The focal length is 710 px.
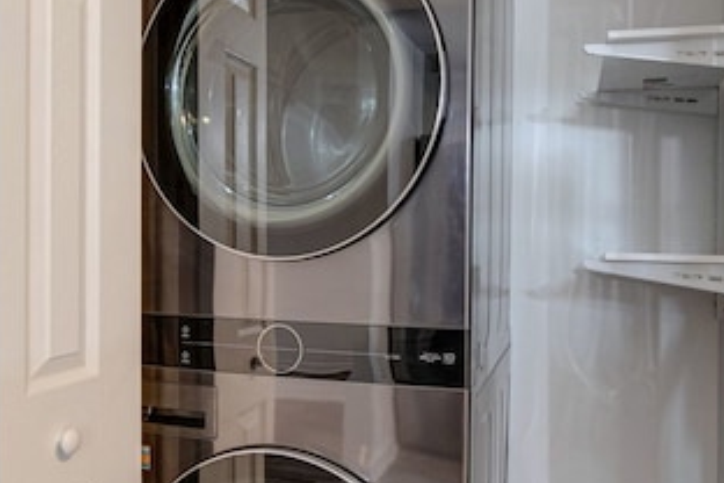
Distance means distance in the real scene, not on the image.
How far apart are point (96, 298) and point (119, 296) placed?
65 mm

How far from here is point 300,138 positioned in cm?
136

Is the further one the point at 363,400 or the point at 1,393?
the point at 363,400

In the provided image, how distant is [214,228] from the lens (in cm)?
137

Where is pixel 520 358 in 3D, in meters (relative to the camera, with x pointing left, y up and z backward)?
(-0.47, -0.35, -2.08)

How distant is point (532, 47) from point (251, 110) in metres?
1.05

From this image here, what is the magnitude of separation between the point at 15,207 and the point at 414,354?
68 centimetres

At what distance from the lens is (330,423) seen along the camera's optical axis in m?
1.30

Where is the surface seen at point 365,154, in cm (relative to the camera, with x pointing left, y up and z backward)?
(-1, 16, -130)

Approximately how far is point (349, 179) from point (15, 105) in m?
0.55

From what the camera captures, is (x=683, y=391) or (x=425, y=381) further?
(x=683, y=391)

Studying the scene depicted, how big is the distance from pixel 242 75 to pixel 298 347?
53cm

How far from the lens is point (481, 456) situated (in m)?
1.40

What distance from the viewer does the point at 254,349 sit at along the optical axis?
4.43 ft

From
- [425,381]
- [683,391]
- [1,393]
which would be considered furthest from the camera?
[683,391]

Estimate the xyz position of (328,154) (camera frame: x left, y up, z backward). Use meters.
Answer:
(0.06, 0.16, -1.33)

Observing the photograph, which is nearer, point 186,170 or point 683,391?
point 186,170

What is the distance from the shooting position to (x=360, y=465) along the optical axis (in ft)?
4.22

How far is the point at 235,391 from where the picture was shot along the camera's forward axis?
136 cm

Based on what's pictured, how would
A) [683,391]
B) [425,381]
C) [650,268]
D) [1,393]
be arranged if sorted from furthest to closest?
[683,391], [650,268], [425,381], [1,393]

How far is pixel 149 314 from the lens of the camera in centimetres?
142

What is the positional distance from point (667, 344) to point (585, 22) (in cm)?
96

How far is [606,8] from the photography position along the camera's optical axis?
6.63 feet
